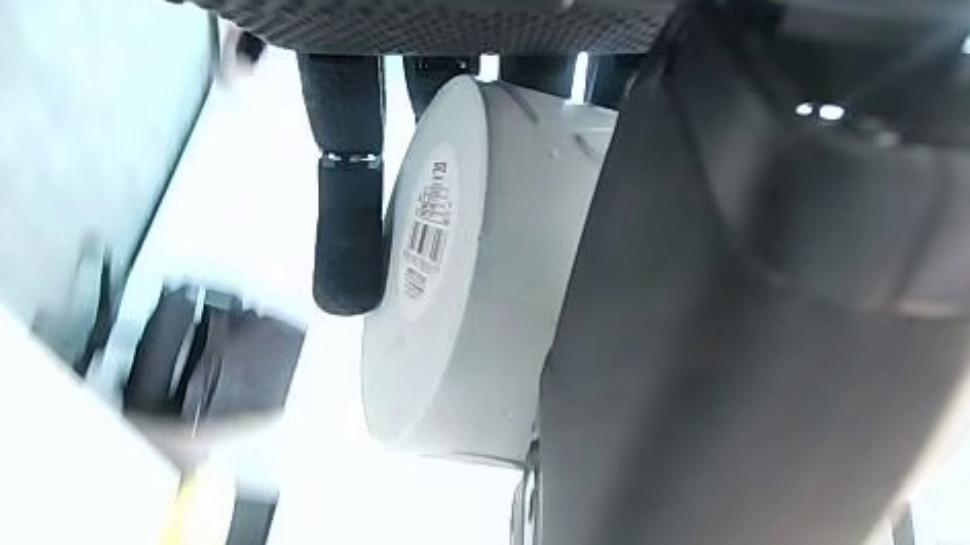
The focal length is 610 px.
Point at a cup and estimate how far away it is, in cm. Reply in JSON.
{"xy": [477, 276], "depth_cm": 9.1}
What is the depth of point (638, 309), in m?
0.056
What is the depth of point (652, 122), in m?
0.055
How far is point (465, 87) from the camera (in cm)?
10.9
